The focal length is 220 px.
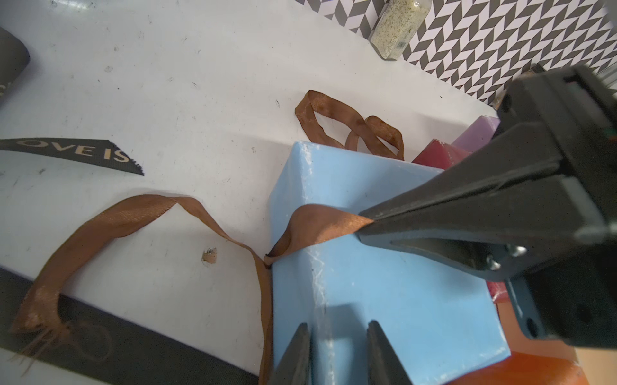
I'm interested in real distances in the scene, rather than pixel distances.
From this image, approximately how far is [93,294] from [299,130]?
0.666 feet

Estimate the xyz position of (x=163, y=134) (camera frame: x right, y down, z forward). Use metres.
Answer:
(-0.127, -0.050, 0.175)

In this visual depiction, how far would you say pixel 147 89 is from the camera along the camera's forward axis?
0.185 meters

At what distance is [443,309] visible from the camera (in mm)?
129

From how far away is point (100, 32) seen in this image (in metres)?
0.188

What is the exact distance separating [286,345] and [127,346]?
0.287 feet

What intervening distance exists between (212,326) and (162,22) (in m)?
0.278

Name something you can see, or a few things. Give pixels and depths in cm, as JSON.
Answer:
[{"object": "counter", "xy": [167, 83], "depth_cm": 19.5}]

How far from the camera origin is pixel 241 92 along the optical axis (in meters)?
0.228

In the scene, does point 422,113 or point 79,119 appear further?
point 422,113

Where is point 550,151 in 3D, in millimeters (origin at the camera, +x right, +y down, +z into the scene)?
(81, -17, 76)

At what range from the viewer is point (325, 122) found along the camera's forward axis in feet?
0.875

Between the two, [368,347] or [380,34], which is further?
[380,34]

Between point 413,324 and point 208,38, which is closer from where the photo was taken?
point 413,324

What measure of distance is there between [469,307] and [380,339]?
0.317ft

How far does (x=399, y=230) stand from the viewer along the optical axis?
0.108m

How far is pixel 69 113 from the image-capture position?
6.01 inches

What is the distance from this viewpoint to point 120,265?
13.1 centimetres
